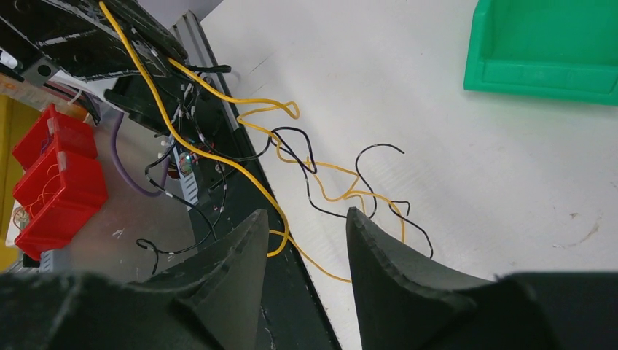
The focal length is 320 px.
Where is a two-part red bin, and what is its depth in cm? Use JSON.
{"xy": [60, 189], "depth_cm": 49.0}
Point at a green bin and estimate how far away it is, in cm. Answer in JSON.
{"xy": [544, 50], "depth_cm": 29.7}
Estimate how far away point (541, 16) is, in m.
0.307
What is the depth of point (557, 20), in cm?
30.0
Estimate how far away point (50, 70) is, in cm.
18.0
